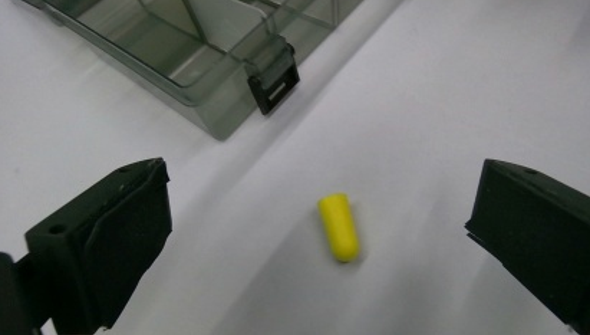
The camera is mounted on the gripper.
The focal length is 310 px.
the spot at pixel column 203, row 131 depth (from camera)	0.163 m
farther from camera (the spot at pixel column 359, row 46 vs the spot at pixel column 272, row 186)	the spot at pixel column 359, row 46
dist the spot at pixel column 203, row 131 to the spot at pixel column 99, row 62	0.103 m
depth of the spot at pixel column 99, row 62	0.205 m
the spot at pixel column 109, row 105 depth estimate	0.184 m
